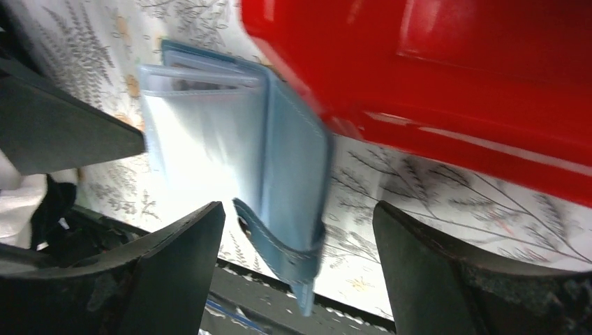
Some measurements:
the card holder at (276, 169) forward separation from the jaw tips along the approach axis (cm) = 2.7
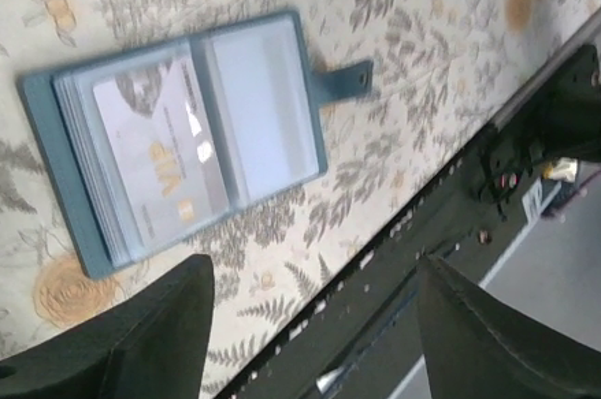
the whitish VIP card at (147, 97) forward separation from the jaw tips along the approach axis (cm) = 13.2
